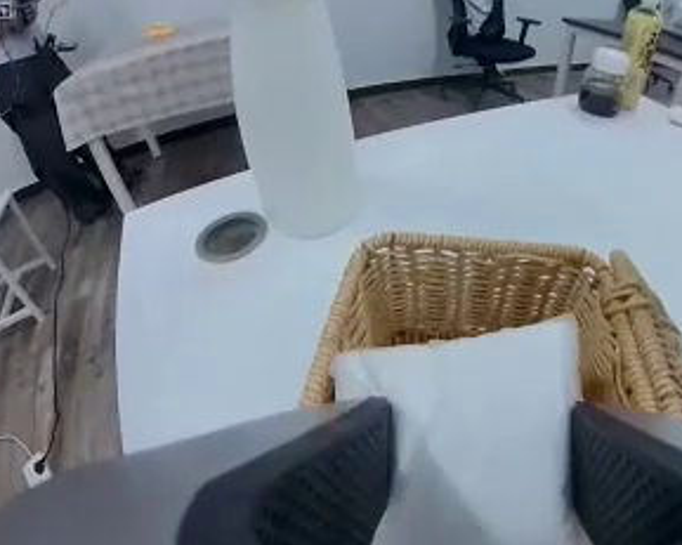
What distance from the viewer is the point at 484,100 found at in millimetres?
2279

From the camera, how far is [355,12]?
2120 millimetres

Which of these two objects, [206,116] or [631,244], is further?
[206,116]

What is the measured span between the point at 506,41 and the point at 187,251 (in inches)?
106.54

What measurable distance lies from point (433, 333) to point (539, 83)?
10.566ft

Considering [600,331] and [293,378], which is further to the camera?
[293,378]

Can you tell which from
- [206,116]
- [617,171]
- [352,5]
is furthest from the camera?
[206,116]

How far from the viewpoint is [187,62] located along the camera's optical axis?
125.8 centimetres

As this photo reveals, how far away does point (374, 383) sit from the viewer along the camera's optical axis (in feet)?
0.34

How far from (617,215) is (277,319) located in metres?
0.33

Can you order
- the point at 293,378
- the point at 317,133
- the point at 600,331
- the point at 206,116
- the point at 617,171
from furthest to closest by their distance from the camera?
the point at 206,116 > the point at 617,171 > the point at 317,133 > the point at 293,378 > the point at 600,331

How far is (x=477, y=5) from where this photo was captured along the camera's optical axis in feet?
6.54

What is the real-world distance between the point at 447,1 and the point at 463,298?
9.361 ft

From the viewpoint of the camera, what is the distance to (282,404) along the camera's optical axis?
0.768ft

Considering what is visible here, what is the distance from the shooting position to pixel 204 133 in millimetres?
2406

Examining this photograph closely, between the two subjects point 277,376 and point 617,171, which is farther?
point 617,171

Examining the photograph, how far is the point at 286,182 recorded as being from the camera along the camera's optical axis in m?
0.30

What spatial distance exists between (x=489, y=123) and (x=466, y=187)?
168 mm

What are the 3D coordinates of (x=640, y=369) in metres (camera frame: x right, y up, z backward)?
(0.110, -0.042, -0.102)

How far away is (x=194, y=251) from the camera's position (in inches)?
13.85

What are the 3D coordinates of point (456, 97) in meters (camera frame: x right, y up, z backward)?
(0.783, 1.299, -2.353)

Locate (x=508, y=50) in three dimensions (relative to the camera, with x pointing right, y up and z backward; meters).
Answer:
(1.040, 1.533, -1.964)

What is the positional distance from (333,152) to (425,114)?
7.185 feet
